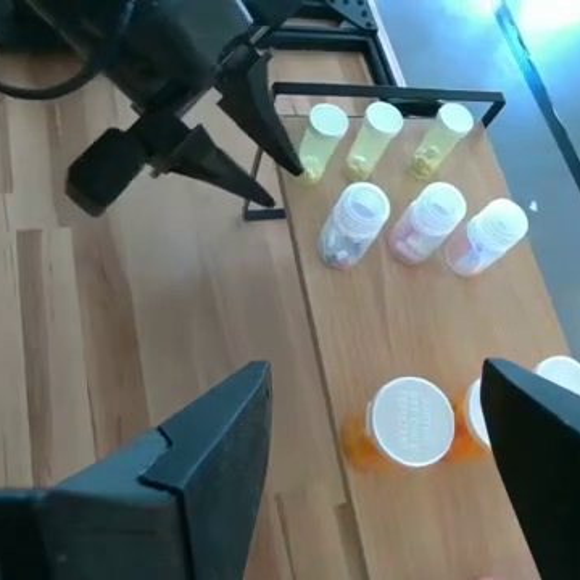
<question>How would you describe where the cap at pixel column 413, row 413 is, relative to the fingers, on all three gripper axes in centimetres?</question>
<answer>right 2.9 cm; down 9.8 cm; forward 13.3 cm</answer>
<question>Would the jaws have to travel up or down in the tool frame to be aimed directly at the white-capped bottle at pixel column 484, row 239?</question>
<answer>down</answer>
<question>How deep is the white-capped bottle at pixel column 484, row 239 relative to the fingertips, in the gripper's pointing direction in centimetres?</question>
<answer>24.9 cm</answer>
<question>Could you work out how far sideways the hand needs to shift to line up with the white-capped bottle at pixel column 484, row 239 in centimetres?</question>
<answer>right 9.0 cm</answer>
